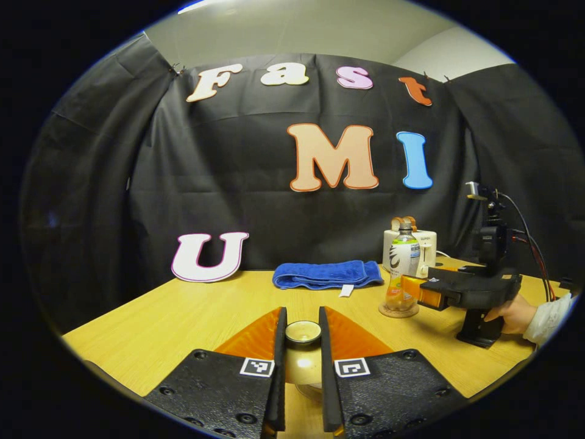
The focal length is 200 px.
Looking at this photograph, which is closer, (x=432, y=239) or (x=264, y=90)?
(x=432, y=239)

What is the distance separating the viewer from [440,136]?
2.483 ft

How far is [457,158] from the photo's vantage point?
740mm

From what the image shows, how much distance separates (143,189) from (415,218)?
1299mm

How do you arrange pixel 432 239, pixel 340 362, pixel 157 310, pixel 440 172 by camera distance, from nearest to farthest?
pixel 340 362 < pixel 157 310 < pixel 432 239 < pixel 440 172

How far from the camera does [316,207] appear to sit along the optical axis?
814 mm

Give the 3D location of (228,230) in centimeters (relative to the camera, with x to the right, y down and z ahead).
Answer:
(-29.6, 5.5, 86.8)

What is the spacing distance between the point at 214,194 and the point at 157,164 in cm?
36.8

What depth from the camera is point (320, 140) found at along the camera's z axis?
2.483ft

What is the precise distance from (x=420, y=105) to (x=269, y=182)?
0.995 metres

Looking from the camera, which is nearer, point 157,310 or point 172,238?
point 157,310

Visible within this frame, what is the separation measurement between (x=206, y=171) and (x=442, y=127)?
131.3 centimetres

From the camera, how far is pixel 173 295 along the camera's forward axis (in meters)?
0.450

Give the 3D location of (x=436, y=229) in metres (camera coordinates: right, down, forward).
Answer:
(0.717, 0.055, 0.781)

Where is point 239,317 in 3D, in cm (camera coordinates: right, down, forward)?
(-11.9, 24.3, 36.7)

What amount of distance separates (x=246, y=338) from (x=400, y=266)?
351 mm

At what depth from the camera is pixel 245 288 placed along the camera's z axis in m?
0.570

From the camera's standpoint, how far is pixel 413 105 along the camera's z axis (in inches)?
29.82

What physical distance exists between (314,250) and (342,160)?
45.9 cm

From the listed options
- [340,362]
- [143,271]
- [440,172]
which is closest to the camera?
[340,362]

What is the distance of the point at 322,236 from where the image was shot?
2.755 feet

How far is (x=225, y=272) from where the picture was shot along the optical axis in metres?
0.650

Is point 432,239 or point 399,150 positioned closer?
point 432,239
